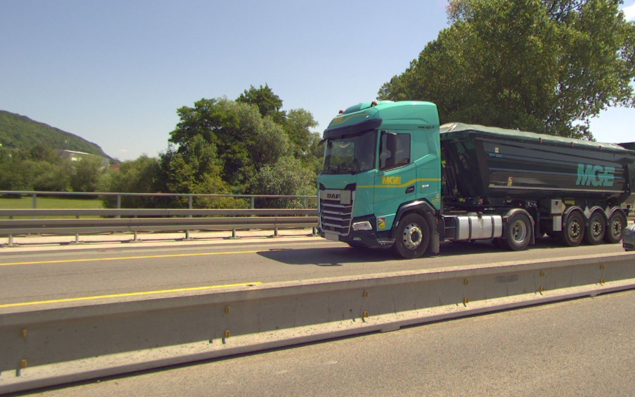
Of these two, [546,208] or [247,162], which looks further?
[247,162]

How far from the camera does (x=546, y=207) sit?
13.2 m

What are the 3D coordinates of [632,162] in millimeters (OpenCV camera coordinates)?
(11058, -1195, 14955)

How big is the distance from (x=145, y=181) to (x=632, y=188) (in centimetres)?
4663

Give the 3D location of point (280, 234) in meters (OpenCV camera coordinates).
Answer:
(-1.10, 1.05, 13.56)

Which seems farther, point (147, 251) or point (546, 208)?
point (546, 208)

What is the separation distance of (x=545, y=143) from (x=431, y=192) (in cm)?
461

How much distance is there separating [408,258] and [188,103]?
4763 cm

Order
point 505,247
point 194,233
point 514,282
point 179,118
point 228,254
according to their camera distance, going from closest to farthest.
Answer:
point 514,282 < point 228,254 < point 505,247 < point 194,233 < point 179,118

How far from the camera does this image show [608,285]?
272 inches

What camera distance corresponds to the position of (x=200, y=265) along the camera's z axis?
8.61 m

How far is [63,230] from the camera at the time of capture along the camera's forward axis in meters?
12.4

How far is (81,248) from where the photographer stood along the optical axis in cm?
1074

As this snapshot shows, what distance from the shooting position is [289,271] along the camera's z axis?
8.15 m

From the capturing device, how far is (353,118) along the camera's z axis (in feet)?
35.5

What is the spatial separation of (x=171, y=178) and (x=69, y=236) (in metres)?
39.8

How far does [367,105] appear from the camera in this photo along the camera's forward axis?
10581 mm

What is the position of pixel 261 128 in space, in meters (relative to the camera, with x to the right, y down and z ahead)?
(-6.75, -8.25, 54.84)

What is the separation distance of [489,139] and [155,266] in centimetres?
873

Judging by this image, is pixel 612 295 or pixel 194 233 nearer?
pixel 612 295

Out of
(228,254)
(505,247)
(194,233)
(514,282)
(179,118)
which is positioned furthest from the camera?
(179,118)

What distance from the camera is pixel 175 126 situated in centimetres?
5075

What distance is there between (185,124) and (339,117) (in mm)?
44208
